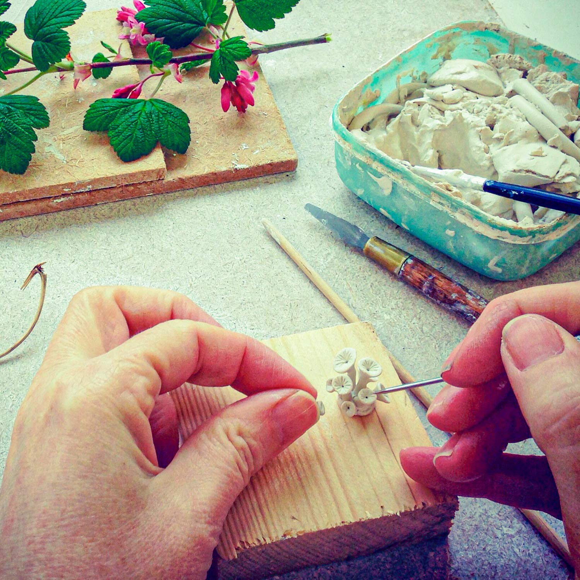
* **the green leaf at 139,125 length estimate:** 57 mm.
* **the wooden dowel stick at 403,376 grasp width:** 5 mm.
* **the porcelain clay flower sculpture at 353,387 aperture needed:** 22 mm.
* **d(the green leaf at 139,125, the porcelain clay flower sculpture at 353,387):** 200 mm.
